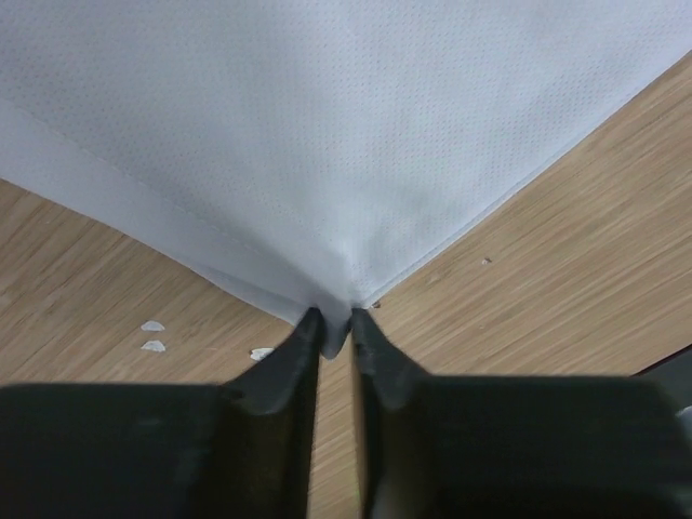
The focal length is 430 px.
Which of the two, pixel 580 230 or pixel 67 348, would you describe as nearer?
pixel 67 348

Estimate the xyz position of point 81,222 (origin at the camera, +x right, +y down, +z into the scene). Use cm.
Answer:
(-6.8, -1.0, 10.8)

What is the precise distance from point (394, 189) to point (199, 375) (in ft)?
0.338

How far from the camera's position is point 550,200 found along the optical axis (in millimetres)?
147

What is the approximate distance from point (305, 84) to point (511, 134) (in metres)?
0.063

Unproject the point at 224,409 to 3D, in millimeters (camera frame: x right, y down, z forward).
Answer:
(-11, 13, 37)

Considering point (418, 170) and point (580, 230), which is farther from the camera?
point (580, 230)

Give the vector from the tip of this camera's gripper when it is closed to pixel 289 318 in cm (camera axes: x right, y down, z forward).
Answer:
(-1.7, 0.2, 0.3)

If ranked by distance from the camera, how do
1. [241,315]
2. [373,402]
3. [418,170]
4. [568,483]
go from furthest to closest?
[241,315], [418,170], [373,402], [568,483]

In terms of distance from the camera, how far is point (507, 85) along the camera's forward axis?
0.371ft

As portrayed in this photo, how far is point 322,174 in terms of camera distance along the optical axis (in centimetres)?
11.7

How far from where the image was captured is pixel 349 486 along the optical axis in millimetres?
283

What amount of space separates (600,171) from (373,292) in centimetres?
8.8

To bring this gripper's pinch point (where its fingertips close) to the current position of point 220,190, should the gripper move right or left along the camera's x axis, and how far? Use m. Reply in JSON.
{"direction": "left", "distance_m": 0.030}

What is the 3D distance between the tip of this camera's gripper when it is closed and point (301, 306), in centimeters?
1.3

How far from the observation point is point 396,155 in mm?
118

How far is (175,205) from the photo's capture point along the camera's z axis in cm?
11.2

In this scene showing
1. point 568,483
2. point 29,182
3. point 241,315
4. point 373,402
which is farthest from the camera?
point 241,315

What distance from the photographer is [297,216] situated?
123 mm

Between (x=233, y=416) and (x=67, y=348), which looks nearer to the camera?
(x=233, y=416)

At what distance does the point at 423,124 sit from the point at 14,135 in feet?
0.314

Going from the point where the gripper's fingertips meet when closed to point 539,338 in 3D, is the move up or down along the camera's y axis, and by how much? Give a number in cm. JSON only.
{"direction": "down", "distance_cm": 2.1}

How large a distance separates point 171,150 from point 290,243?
0.138ft

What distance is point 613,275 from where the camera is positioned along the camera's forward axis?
190mm

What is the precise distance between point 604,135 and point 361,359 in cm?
10.7

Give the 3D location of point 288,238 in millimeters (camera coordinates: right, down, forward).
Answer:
(-18, -7, 127)

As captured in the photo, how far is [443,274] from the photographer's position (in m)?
0.159
